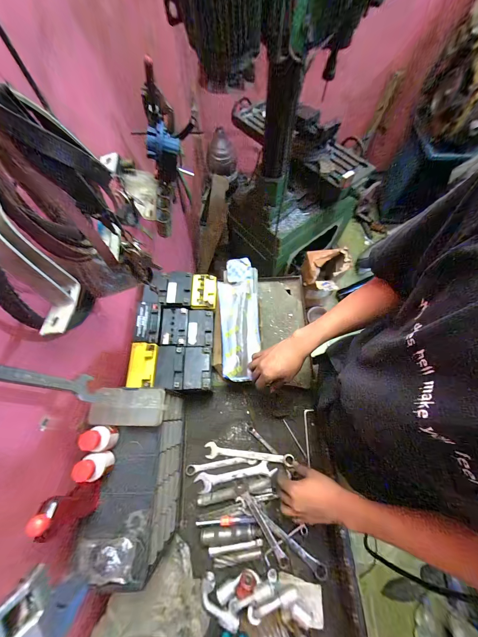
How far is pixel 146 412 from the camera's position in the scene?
1.410 ft

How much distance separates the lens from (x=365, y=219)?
1.65 m

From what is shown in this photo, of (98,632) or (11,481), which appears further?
(98,632)

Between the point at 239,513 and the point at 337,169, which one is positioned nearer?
the point at 239,513

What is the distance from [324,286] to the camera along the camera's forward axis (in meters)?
1.21

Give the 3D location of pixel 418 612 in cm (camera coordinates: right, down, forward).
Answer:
(76.3, 124.8, 98.9)

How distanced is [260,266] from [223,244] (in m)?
0.31

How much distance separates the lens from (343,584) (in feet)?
1.61

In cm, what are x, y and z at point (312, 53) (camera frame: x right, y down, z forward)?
(18.4, -65.8, 57.9)

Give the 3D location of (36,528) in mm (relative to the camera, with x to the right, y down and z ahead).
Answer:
(-247, 256, 284)

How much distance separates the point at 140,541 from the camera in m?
0.37

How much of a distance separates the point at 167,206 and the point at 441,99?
135.1 cm

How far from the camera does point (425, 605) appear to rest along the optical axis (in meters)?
1.00

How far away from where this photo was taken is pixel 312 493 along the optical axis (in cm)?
43.4

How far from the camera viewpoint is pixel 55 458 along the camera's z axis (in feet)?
1.25

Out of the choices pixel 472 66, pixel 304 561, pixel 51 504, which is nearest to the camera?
pixel 51 504

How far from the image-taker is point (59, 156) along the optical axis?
0.764 ft

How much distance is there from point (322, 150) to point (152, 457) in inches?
50.55

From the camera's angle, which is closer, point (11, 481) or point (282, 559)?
point (11, 481)

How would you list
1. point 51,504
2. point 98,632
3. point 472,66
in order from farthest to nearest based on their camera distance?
point 472,66 → point 98,632 → point 51,504

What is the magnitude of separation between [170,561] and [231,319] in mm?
560

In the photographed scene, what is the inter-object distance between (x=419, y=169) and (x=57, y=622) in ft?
6.29

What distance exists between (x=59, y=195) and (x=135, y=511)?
48.2 cm
